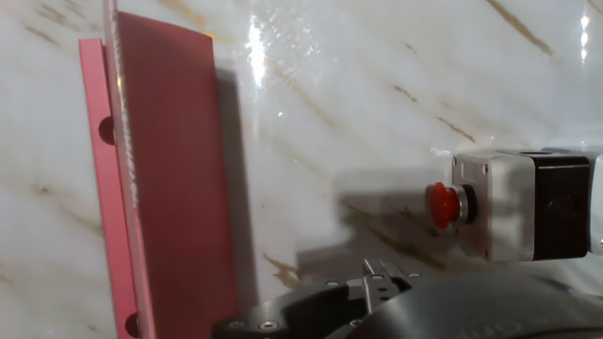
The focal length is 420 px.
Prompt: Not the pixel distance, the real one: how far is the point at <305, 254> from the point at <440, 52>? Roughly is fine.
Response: Close to 20cm.

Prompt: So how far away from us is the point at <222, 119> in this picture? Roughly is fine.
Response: Looks like 35cm.

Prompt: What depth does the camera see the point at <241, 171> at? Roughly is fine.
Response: It's 36cm away.

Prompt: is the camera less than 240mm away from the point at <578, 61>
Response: No.

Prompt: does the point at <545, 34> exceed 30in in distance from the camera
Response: No.

